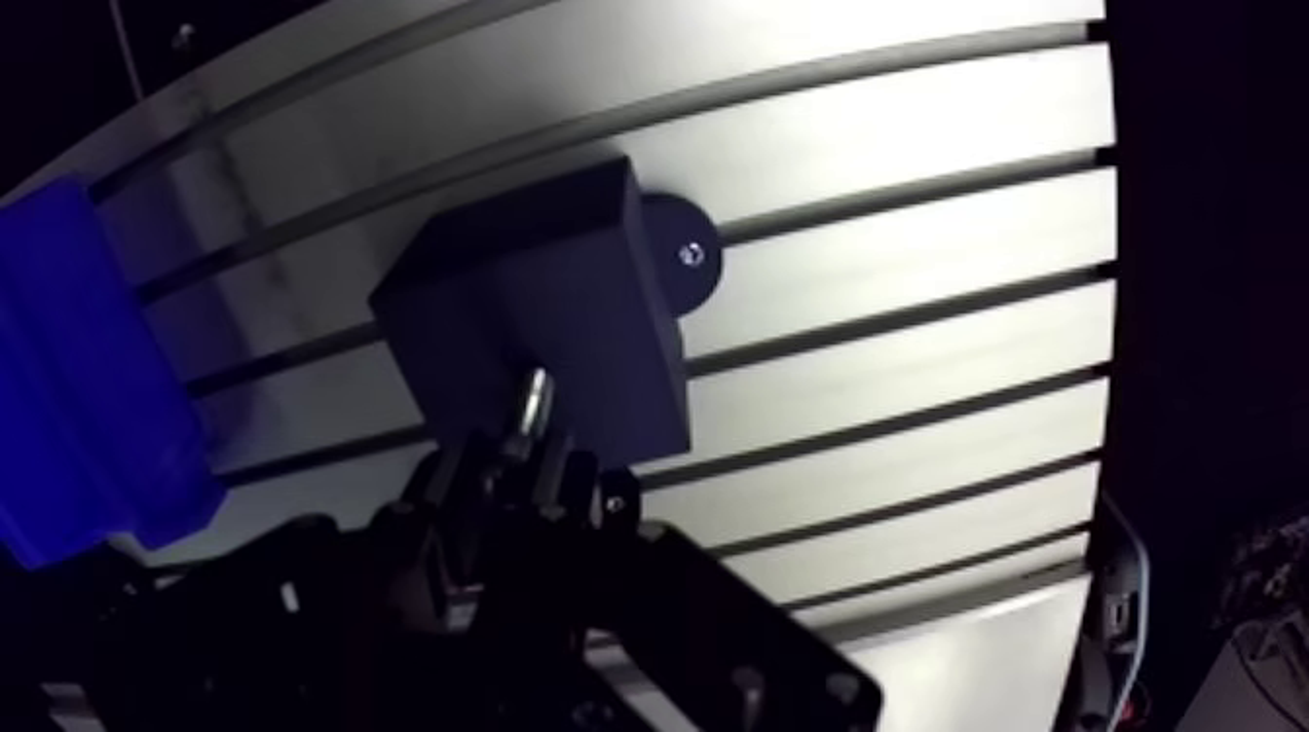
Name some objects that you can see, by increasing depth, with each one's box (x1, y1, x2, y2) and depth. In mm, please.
- black box: [370, 160, 690, 467], 194 mm
- blue plastic bin: [0, 179, 224, 568], 231 mm

